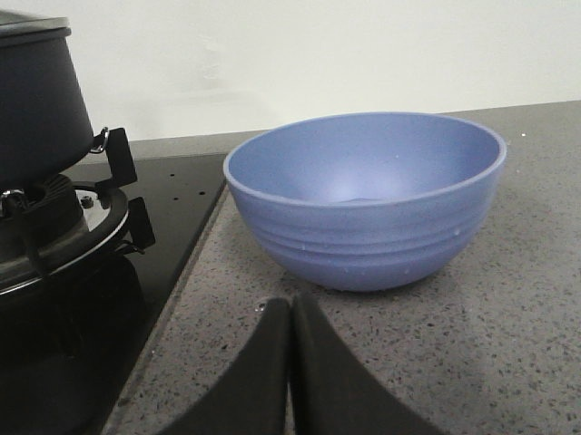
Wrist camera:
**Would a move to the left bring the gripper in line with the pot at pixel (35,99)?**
Yes

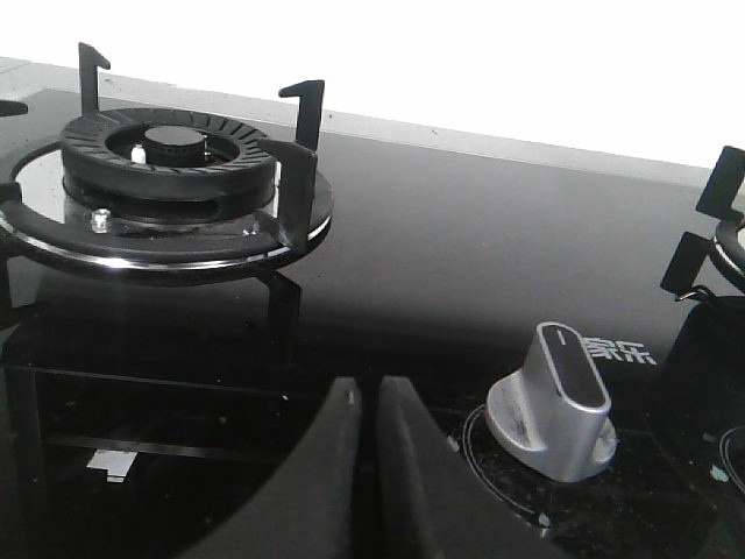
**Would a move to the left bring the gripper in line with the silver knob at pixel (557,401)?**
No

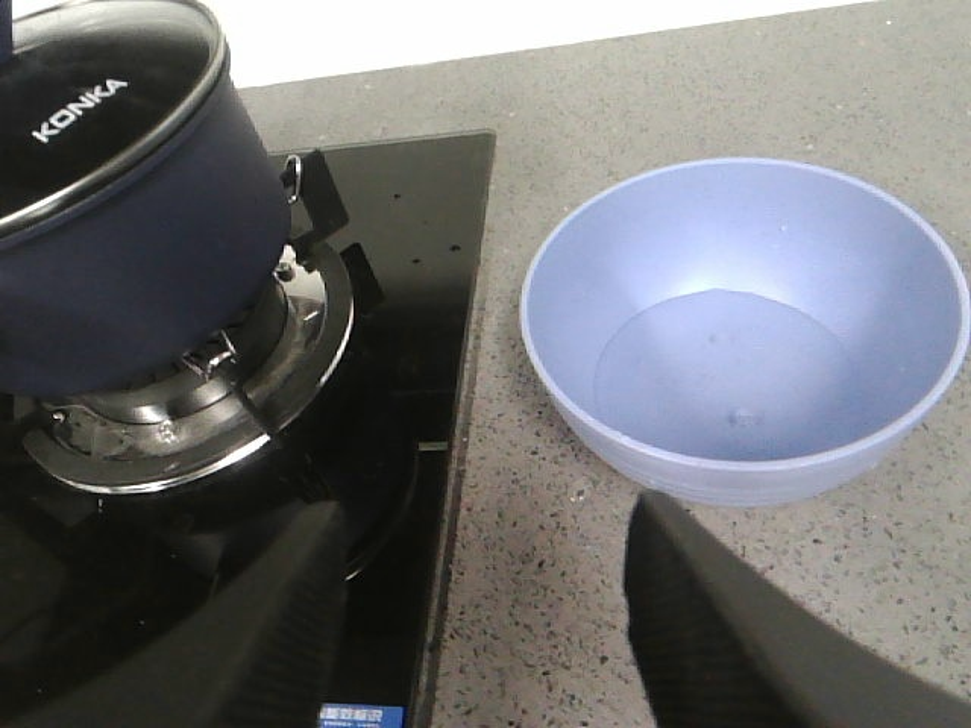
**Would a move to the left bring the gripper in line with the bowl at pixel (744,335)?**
No

